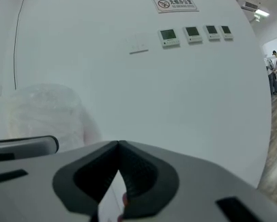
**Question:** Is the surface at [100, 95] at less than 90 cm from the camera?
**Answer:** Yes

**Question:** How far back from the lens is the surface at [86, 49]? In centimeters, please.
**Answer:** It's about 38.5 cm away.

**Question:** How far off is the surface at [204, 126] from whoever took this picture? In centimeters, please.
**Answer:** I'd estimate 47.5 cm.

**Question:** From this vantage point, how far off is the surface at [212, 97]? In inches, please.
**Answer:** It's 18.2 in away.

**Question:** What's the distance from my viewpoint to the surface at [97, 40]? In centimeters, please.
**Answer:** It's about 38.4 cm away.

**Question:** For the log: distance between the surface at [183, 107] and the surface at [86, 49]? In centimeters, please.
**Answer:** 52.0 cm

